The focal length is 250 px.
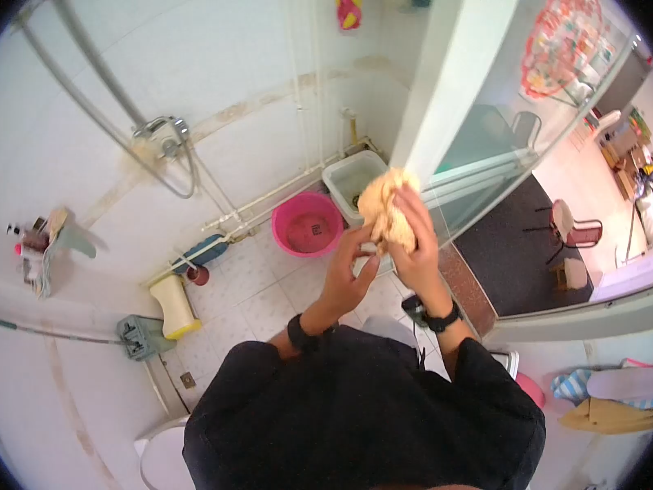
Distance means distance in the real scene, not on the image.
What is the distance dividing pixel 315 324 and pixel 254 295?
4.147ft

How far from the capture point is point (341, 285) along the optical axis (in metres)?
0.338

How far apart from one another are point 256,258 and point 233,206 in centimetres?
47.0

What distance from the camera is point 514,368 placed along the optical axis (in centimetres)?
89.2

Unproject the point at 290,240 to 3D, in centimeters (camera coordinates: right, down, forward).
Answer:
(-23.4, -3.1, 162.1)

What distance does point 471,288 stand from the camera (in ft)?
4.849

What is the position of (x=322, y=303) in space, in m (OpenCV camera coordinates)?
(-0.006, 0.085, 0.356)

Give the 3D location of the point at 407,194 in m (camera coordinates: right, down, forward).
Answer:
(0.107, -0.067, 0.317)

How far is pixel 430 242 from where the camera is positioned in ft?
1.000

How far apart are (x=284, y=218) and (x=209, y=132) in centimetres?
91.4

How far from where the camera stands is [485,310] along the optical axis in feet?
4.776

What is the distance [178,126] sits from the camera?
2.073ft

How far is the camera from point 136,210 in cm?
83.5

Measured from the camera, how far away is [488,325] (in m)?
1.459

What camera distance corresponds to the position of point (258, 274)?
1.558 m

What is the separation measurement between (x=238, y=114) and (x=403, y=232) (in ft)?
2.646
